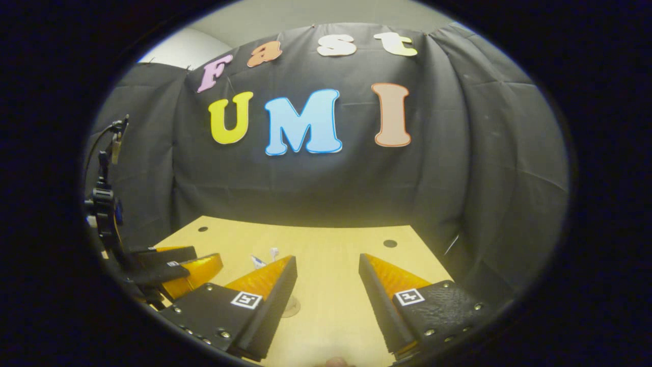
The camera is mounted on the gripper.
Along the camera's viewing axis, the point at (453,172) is 524 mm out.
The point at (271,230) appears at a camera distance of 688 mm.
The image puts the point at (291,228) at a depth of 715 mm.
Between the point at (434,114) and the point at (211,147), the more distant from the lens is the point at (211,147).
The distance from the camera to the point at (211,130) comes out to 703 mm.
